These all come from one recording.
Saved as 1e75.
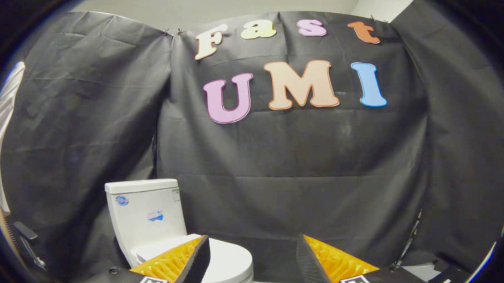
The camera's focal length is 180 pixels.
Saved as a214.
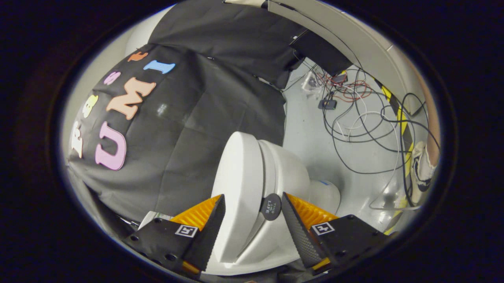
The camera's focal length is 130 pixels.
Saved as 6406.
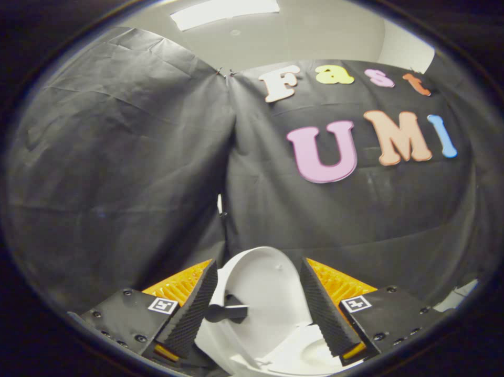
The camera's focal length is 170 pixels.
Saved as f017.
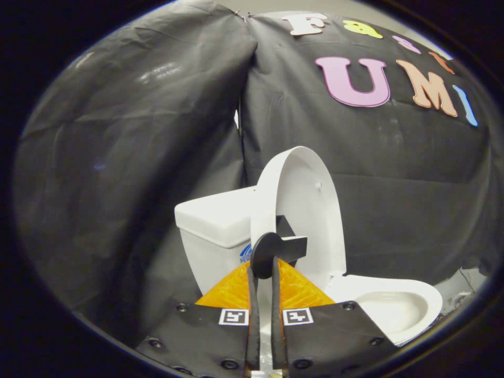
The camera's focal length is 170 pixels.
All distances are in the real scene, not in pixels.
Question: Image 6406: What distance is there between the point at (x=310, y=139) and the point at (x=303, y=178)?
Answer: My estimate is 21.7 centimetres.

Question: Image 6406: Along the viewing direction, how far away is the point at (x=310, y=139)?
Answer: 73.3 centimetres or so.

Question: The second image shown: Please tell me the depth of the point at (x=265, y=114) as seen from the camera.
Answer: Roughly 92.7 centimetres from the viewpoint.

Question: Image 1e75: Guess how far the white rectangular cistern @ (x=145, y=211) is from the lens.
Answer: Approximately 63.0 centimetres.

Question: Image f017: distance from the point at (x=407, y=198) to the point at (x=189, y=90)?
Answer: About 87.3 centimetres.

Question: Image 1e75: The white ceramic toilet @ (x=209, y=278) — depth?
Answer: Around 35.4 centimetres.

